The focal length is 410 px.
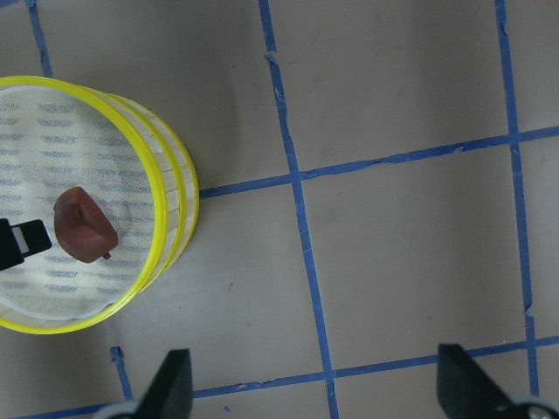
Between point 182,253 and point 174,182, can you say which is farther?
point 182,253

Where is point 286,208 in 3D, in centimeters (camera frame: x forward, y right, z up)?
(45.2, 0.6, 0.2)

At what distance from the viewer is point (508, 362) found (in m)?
0.47

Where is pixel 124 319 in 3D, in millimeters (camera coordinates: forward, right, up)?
(480, -186, -130)

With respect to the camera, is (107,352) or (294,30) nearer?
(294,30)

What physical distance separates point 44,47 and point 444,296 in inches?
20.39

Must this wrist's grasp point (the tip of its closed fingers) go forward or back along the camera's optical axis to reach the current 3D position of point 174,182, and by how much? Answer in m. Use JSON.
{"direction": "forward", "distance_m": 0.211}

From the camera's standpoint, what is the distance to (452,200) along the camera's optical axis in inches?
17.36

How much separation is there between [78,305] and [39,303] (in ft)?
0.12

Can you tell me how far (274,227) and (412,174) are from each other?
0.528ft

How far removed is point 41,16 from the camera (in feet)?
1.41

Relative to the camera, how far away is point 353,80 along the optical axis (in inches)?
16.78

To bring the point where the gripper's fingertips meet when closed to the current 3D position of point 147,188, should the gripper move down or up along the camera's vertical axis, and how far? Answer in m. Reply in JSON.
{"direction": "up", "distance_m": 0.077}

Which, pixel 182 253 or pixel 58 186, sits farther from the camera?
pixel 182 253

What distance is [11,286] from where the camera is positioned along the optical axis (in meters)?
0.38

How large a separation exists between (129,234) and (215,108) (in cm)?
16.1

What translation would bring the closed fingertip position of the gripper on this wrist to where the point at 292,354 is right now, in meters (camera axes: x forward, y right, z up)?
(0.320, 0.001, -0.114)

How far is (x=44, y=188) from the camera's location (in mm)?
371

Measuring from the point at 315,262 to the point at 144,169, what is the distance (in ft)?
0.69

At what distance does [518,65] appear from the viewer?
418 millimetres

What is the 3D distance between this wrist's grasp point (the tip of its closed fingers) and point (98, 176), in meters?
0.29

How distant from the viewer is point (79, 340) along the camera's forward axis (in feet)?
1.60

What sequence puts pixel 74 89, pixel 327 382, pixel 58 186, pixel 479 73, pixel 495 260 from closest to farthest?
pixel 74 89 < pixel 58 186 < pixel 479 73 < pixel 495 260 < pixel 327 382

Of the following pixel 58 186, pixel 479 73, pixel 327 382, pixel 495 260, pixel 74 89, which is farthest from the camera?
pixel 327 382

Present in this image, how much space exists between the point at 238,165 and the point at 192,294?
0.525 ft

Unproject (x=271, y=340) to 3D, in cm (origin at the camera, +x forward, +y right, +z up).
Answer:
(47.9, -1.2, -15.5)

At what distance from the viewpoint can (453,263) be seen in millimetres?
454
